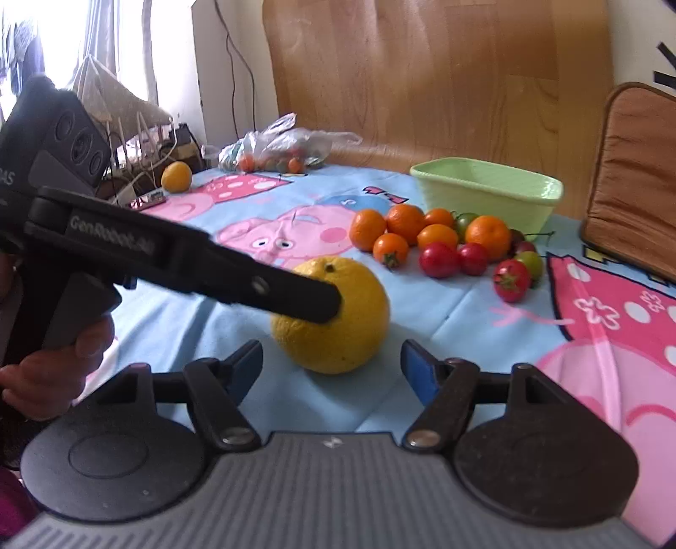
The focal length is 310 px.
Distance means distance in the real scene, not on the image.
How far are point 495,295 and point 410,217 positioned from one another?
0.340 ft

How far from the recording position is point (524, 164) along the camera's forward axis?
0.412 metres

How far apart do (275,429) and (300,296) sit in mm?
73

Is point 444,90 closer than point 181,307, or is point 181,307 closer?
point 181,307

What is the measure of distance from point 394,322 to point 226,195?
1.215 feet

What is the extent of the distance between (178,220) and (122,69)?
3.323 feet

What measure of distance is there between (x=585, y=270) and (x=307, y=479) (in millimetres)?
303

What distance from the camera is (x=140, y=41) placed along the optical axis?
28.70 inches

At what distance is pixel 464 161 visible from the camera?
0.412m

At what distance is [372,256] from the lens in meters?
0.272

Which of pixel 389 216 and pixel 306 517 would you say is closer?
pixel 306 517

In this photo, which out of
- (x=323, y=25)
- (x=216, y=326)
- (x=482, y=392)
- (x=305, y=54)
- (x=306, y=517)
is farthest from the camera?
(x=305, y=54)

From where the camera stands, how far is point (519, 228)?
26.8cm

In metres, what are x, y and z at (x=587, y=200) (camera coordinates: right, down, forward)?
(0.383, -0.108, 0.347)

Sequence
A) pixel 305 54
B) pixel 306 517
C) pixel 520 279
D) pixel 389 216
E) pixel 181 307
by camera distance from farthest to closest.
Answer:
pixel 305 54 → pixel 389 216 → pixel 181 307 → pixel 520 279 → pixel 306 517

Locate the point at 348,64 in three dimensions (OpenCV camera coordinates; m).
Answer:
(0.034, -0.421, 0.538)

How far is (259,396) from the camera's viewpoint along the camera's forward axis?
160 millimetres

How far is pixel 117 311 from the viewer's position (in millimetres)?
239

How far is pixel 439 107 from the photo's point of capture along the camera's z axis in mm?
462

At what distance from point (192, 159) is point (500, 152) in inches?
28.19

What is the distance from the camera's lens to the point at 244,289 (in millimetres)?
107

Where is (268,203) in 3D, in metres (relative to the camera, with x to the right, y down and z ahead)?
(-0.085, -0.093, 0.413)

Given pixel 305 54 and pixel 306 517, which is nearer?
pixel 306 517
